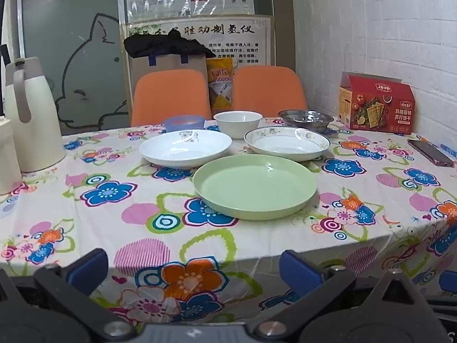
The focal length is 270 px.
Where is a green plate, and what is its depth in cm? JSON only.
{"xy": [255, 185], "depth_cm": 39.6}
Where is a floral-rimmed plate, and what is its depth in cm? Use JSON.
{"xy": [288, 143], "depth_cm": 54.7}
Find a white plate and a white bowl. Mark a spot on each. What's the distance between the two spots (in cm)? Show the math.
White plate: pixel (185, 147), depth ≈ 55.6 cm
White bowl: pixel (237, 122), depth ≈ 56.3 cm
Offset in the image plane ≈ 12.6 cm
Depth offset = 56.3 - 55.6 = 0.7 cm
Distance = √(offset in the image plane² + depth offset²) = √(12.6² + 0.7²) = 12.6 cm
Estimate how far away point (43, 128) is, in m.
0.50
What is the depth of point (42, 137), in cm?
50.6
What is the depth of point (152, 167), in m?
0.48
